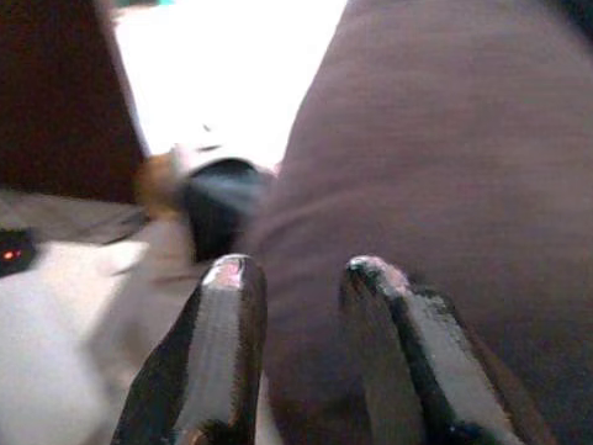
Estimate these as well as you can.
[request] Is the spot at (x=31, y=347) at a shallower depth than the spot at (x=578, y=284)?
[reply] No
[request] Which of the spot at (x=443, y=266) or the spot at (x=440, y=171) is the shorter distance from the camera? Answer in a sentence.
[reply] Of the spot at (x=443, y=266) and the spot at (x=440, y=171), nearest the camera position is the spot at (x=443, y=266).
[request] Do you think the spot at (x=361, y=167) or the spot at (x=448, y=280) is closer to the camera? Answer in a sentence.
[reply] Depth-wise, of the spot at (x=361, y=167) and the spot at (x=448, y=280), the nearer is the spot at (x=448, y=280).
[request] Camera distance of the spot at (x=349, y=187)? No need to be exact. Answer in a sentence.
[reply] Measured from the camera, the spot at (x=349, y=187) is 23 cm away.
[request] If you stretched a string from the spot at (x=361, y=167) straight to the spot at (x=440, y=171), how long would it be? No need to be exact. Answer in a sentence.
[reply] The actual distance between the spot at (x=361, y=167) and the spot at (x=440, y=171) is close to 4 cm.
